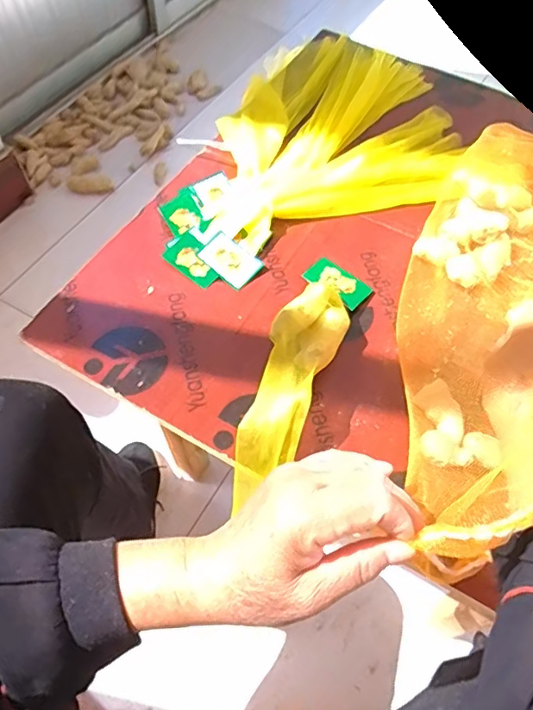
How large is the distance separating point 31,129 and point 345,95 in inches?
44.93

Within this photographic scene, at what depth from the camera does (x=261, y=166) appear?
581mm

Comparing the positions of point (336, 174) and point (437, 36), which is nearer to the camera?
point (336, 174)

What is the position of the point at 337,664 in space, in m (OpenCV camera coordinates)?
(0.104, 0.455, 0.787)

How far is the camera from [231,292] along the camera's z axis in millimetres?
530

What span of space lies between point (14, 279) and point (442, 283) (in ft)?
3.155

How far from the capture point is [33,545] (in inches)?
11.63

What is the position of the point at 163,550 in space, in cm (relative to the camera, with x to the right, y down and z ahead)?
(-5.8, 11.0, 30.3)

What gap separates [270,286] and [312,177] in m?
0.148

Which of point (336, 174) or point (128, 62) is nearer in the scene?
point (336, 174)

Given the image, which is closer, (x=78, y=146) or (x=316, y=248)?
(x=316, y=248)

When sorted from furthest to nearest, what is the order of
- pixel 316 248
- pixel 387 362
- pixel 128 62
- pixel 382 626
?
pixel 128 62 → pixel 382 626 → pixel 316 248 → pixel 387 362

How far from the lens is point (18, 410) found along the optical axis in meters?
0.439

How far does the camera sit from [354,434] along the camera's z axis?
0.452 meters

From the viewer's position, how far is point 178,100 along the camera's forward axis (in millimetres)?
1544

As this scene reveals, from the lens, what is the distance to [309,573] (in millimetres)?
269

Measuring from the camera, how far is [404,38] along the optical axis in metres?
1.819

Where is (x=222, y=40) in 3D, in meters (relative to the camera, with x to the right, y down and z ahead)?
(-0.147, -1.040, 1.774)

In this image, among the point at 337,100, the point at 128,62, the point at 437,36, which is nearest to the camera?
the point at 337,100

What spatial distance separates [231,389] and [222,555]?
20.3 cm

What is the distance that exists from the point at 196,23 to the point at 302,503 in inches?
78.04

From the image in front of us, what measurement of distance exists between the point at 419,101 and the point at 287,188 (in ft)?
0.891

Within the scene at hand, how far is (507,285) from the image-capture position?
54.3 cm
